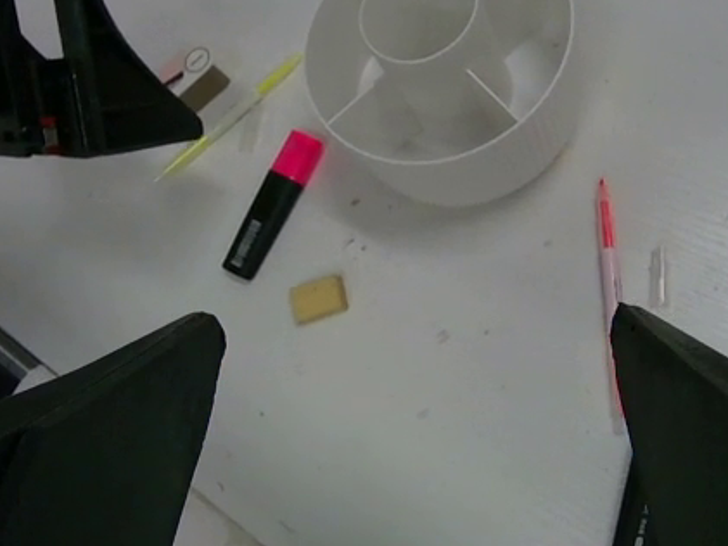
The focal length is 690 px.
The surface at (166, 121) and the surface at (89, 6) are 75 millimeters apart.
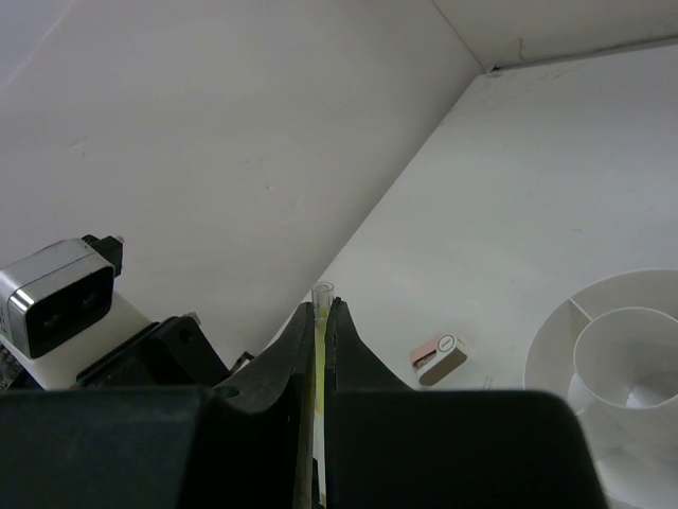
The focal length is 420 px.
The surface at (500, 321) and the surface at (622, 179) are 198 millimeters apart.
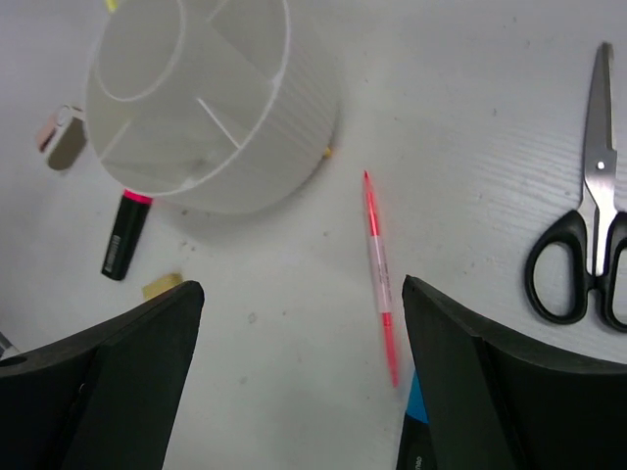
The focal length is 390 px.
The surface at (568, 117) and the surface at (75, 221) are 414 millimeters apart.
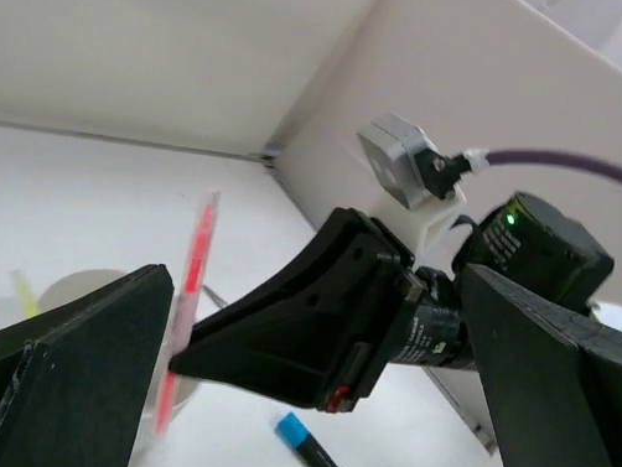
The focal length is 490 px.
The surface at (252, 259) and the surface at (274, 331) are 514 millimeters apart.
